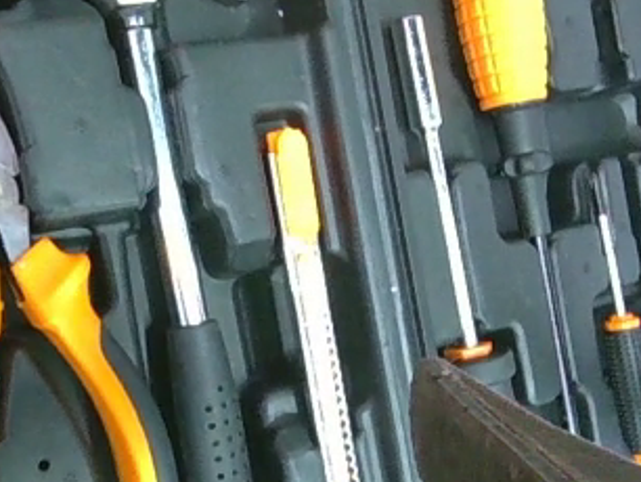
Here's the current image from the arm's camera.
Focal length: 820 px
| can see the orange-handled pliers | Yes. |
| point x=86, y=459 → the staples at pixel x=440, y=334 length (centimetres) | Not in the image. |
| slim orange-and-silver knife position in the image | x=317, y=348 |
